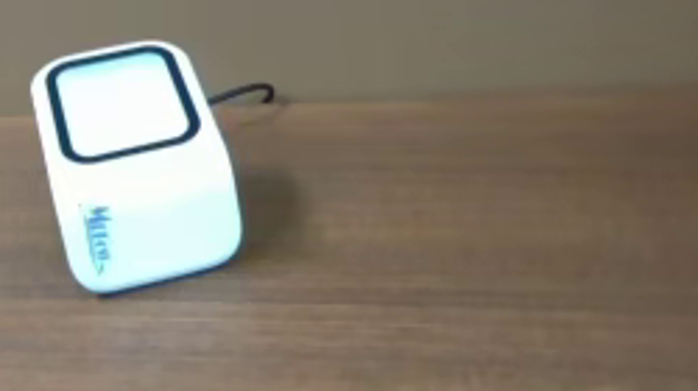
Prompt: Does the white scanner lie within pixel columns width / 2 to width?
(A) no (B) yes
Response: (A) no

Prompt: To tow the white scanner toward the nearer side edge of the picture, do you pull it right?
(A) yes (B) no
Response: (B) no

